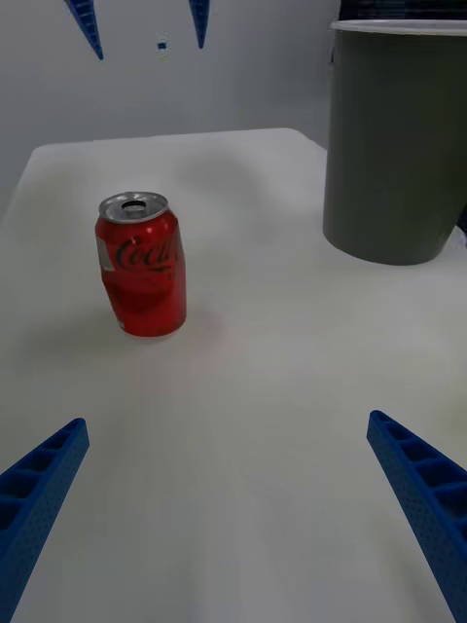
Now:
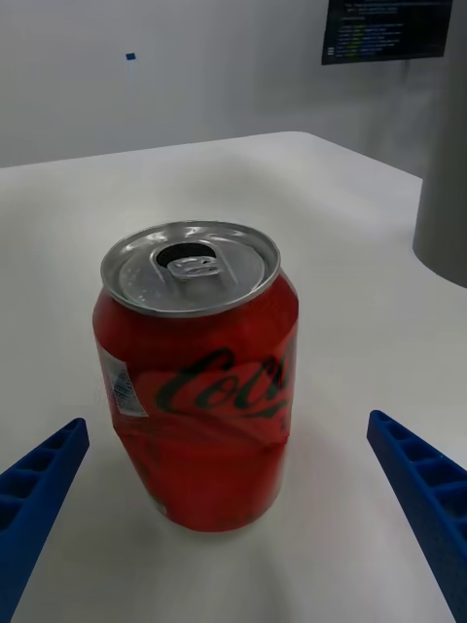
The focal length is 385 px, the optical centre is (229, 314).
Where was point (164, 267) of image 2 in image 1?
[123, 208]
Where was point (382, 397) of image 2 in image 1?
[255, 300]
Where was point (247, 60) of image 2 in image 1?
[266, 55]
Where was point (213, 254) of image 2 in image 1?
[144, 204]
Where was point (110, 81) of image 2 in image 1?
[141, 67]
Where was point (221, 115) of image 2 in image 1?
[239, 104]
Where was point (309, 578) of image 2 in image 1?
[183, 358]
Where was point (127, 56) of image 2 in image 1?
[159, 46]
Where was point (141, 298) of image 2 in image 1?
[111, 217]
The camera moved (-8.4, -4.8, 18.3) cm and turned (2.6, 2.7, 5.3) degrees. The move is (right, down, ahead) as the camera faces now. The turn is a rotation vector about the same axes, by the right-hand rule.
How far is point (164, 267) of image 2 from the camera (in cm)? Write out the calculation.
Same point in image 1: (123, 208)
Lens distortion: small
Without the rotation = (123, 208) rotated by (-2.6, -2.7, -5.3) degrees = (96, 236)
Shift in x = 96 − 164 = -68 px
Pixels from centre = 96 − 229 = -133 px
Depth = (focal length × move right − pixels from centre × move ahead) / shift = (385 × (-8.4) − (-133) × 18.3) / (-68) = (-3234 − (-2433.9)) / (-68) = -800.1 / (-68) = 11.8 cm
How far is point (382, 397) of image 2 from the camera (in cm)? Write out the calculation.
Same point in image 1: (255, 300)
Lens distortion: small
Without the rotation = (255, 300) rotated by (-2.6, -2.7, -5.3) degrees = (236, 316)
Shift in x = 236 − 382 = -146 px
Pixels from centre = 236 − 229 = 7 px
Depth = (focal length × move right − pixels from centre × move ahead) / shift = (385 × (-8.4) − 7 × 18.3) / (-146) = (-3234 − 128.1) / (-146) = -3362.1 / (-146) = 23.0 cm
